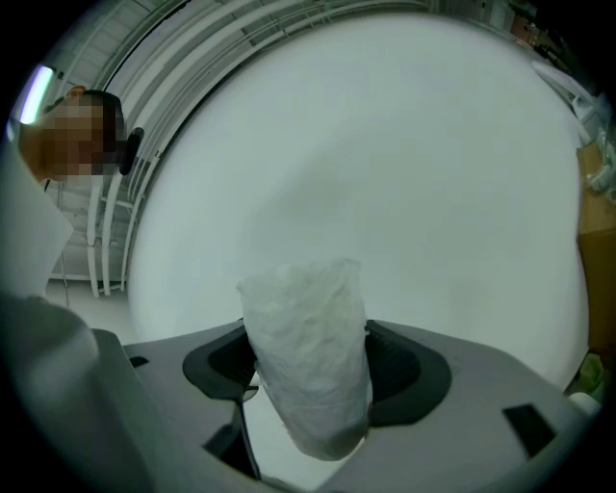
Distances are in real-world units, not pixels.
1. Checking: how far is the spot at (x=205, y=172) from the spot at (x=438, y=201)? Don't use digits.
Sixty-seven centimetres.
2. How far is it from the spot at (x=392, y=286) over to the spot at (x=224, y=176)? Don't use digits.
Fifty centimetres.
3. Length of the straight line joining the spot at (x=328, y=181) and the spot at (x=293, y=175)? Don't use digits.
Eight centimetres.
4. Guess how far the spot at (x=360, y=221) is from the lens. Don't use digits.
Twenty-three centimetres.
